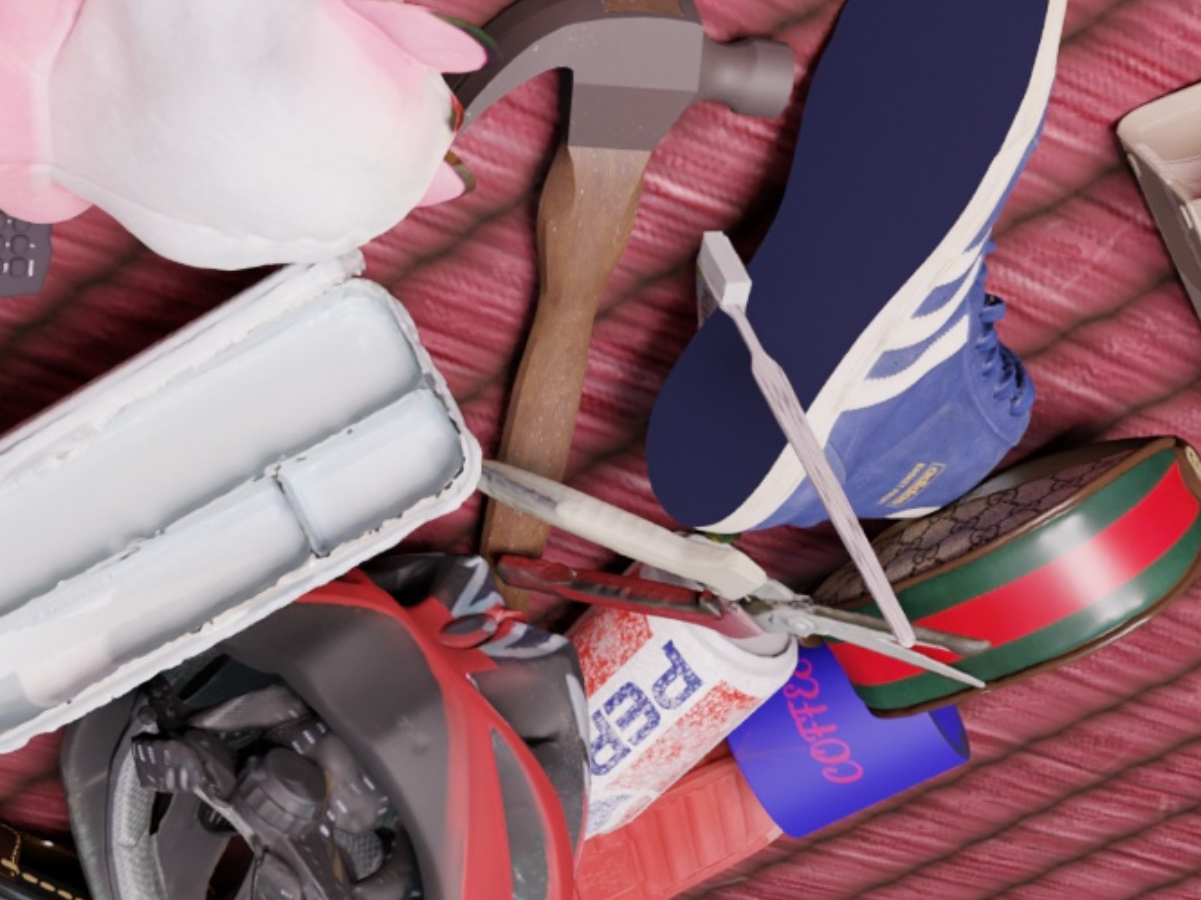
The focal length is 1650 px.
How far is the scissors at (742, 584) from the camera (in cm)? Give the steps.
Edge pixels: (480, 484), (982, 653)
Actual size across the line of sight ≈ 19.2 cm
Size in pixels = √((982 - 480)² + (653 - 484)²) = 530 px
Distance = focal length · actual size / size in pixels = 1650 · 19.2 / 530 = 59.8 cm
